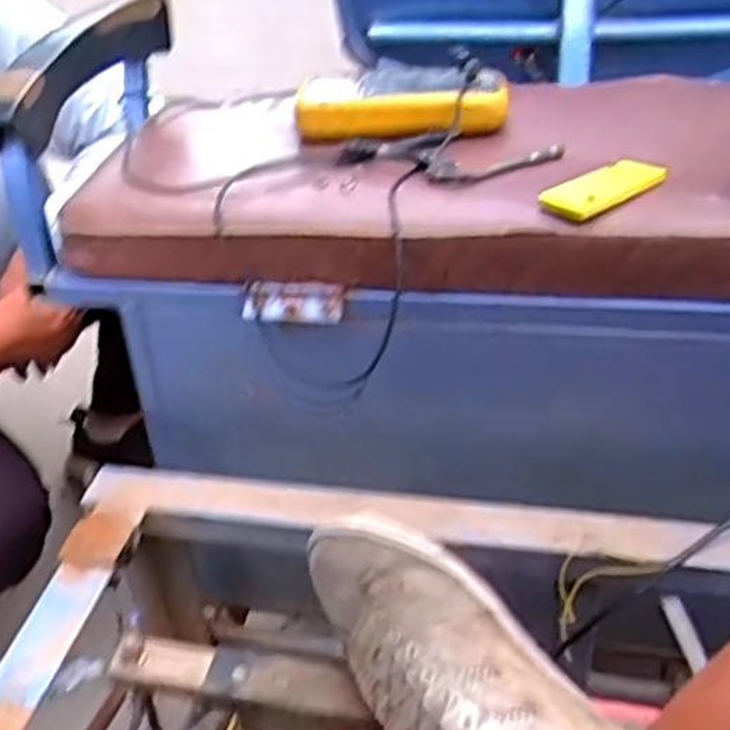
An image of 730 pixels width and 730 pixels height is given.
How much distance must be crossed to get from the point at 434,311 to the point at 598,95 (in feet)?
1.02

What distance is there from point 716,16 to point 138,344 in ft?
2.87

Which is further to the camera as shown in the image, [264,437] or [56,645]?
[264,437]

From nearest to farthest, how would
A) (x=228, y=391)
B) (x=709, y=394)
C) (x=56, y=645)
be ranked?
(x=56, y=645), (x=709, y=394), (x=228, y=391)

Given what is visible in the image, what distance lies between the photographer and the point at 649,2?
1.14m

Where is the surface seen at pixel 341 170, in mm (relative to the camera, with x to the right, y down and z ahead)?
(-19, -148, 674)

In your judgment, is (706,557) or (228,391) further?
(228,391)

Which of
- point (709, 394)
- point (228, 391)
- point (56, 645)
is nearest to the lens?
point (56, 645)

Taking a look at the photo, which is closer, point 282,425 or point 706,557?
point 706,557

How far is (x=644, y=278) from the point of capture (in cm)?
59.4

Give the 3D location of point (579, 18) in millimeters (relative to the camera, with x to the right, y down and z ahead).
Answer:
(283, -458, 1173)

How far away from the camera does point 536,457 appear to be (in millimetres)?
677

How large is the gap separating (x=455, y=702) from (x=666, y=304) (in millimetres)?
292

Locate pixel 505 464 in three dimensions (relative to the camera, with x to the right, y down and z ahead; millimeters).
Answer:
(105, 74, 684)

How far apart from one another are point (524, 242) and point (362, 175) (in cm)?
14.2

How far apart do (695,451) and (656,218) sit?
0.18 meters

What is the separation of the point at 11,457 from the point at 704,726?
812 mm

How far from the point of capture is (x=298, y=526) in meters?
0.65

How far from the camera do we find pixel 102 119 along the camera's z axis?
38.37 inches

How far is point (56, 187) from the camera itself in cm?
103.2

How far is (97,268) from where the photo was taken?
67.2 centimetres

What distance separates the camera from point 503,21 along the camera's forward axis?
120.3 cm

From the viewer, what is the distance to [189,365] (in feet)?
2.27
